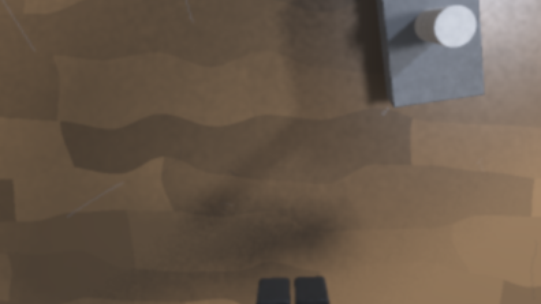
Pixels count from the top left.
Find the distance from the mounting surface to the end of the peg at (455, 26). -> 1.7 inches.
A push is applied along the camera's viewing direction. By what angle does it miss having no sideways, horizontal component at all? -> 17 degrees.
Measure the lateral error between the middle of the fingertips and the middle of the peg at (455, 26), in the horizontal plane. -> 3.5 inches.
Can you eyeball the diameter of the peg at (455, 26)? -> 0.5 inches.
